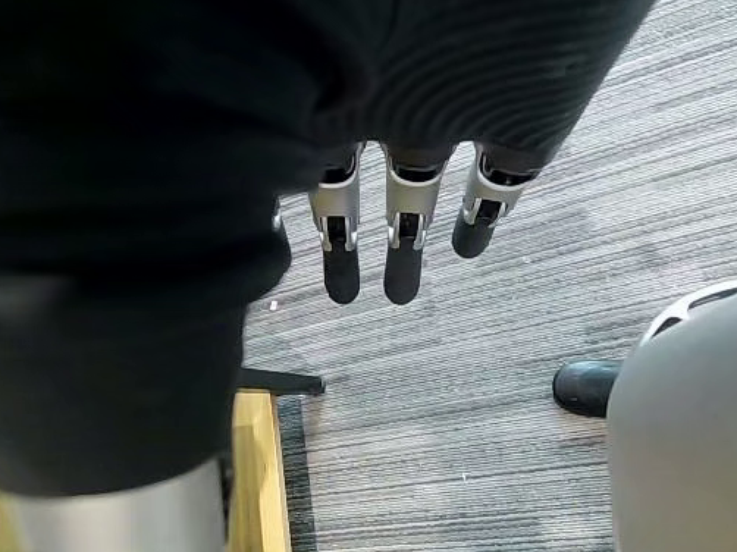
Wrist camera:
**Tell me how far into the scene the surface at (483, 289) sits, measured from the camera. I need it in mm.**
561

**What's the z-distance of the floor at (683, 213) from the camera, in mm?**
500

